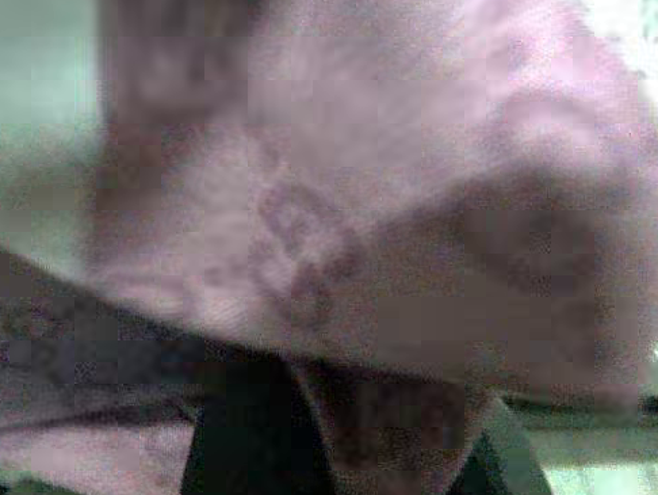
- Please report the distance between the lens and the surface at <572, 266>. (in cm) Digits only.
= 6.9
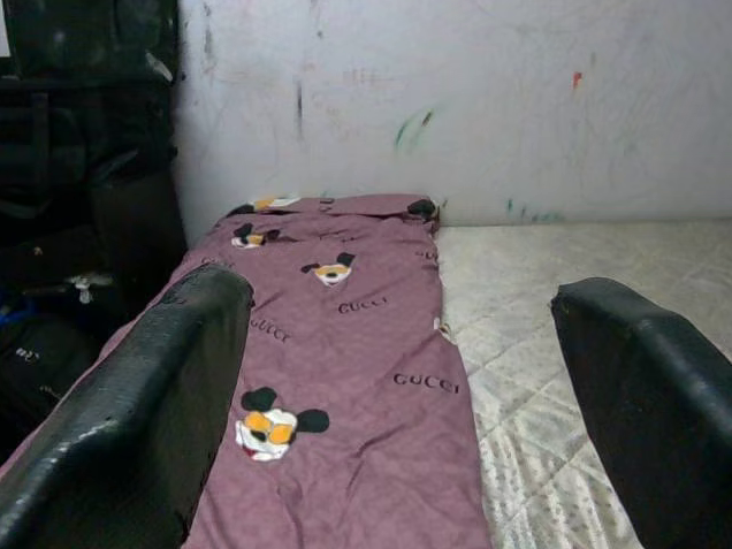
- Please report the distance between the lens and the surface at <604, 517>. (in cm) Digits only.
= 51.7
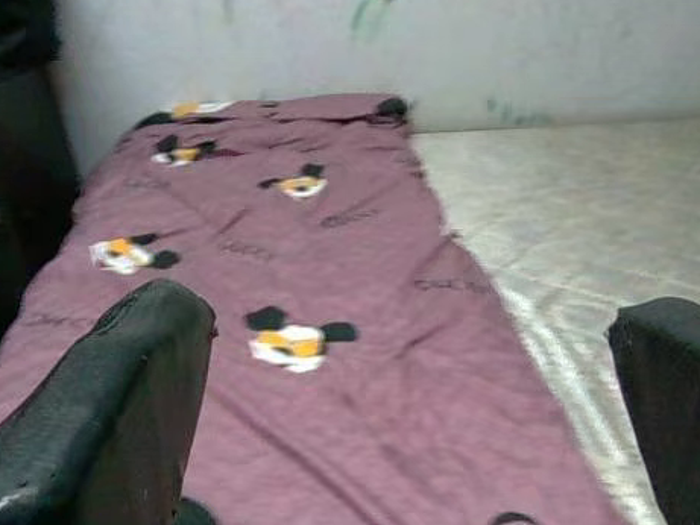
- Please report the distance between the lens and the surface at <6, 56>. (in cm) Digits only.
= 99.9
